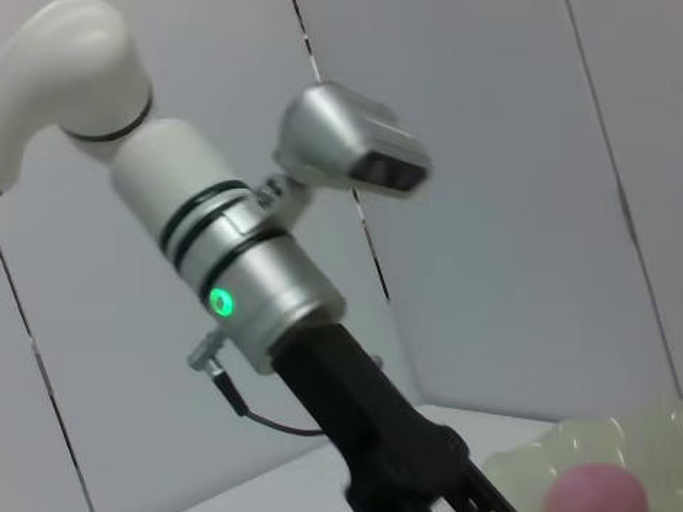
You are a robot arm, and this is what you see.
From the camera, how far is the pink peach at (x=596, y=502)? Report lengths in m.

0.556 meters

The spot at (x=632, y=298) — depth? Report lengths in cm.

73.1 centimeters

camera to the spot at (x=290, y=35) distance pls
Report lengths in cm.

103.3 centimeters

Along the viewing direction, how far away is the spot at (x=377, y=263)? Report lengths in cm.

106.7 centimeters

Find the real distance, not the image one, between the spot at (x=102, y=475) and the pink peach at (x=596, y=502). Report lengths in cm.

55.5 centimeters

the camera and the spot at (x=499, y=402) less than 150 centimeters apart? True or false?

true

